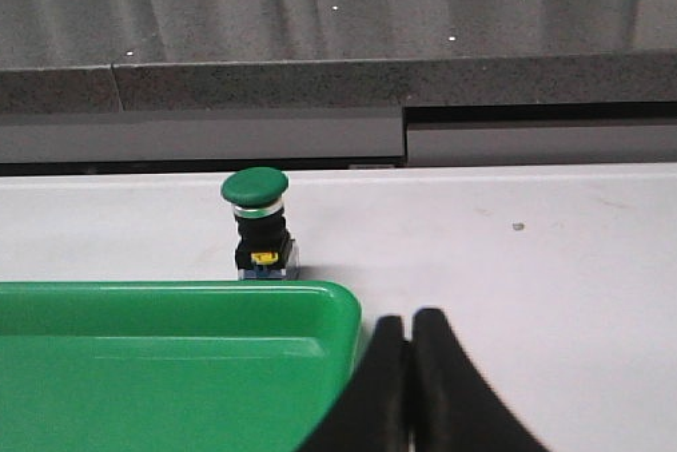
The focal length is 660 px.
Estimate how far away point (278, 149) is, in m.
0.558
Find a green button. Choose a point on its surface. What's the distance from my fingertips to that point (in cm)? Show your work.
Where the fingertips would meet: at (421, 363), depth ≈ 11.7 cm
Green button: at (258, 185), depth ≈ 37.8 cm
Ahead = object depth - fingertip depth = 37.8 - 11.7 = 26.1 cm
Right of the fingertips ≈ -8.7 cm
Down from the fingertips ≈ -3.0 cm
Total distance = sqrt(ahead^2 + right^2 + down^2) = sqrt(26.1^2 + (-8.7)^2 + (-3.0)^2) = 27.7 cm
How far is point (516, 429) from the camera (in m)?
0.076
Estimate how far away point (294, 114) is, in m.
0.535
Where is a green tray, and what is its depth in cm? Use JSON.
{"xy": [139, 399], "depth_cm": 34.0}
